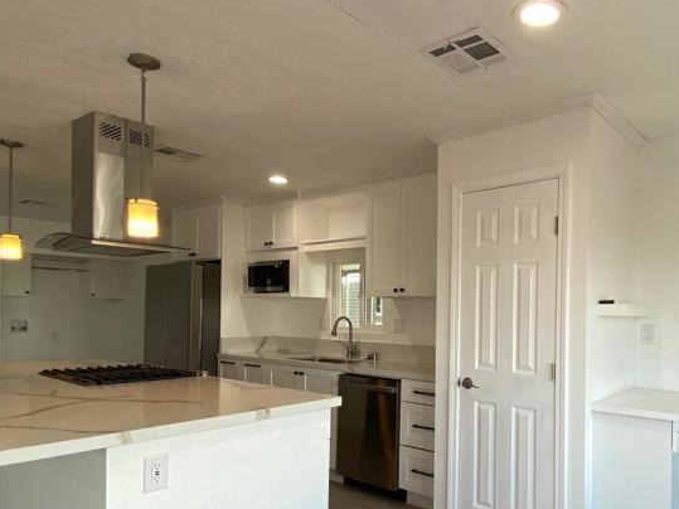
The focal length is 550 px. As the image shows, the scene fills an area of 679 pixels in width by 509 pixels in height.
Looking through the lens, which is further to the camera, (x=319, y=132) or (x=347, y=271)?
(x=347, y=271)

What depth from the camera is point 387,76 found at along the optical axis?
2.62 m

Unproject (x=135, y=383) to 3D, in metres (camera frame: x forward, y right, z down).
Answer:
(3.03, -1.02, 0.69)

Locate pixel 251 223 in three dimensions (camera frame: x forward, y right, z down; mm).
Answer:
(5724, -796, -268)

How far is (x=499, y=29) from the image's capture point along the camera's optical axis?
2.11m

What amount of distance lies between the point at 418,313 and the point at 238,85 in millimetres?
2359

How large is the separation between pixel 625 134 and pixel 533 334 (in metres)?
1.29

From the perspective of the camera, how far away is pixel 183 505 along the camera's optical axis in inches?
80.2

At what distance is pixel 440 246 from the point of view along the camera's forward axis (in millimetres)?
3227

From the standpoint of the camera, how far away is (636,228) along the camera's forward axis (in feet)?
10.2

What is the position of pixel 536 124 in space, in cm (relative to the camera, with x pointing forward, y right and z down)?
(284, 105, -68)

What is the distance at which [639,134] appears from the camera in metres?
3.06

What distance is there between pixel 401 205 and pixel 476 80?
69.4 inches

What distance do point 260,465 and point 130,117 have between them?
214 cm

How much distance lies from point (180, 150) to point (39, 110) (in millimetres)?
864

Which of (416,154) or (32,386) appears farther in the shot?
(416,154)

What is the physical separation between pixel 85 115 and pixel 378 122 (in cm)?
159

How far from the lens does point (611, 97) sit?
2.61 m

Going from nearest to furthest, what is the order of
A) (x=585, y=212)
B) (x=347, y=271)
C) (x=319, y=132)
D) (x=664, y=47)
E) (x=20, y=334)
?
(x=664, y=47)
(x=585, y=212)
(x=319, y=132)
(x=347, y=271)
(x=20, y=334)

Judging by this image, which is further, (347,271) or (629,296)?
(347,271)

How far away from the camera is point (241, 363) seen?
17.3ft

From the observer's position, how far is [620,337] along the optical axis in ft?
9.39

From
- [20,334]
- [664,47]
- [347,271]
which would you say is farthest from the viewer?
[20,334]
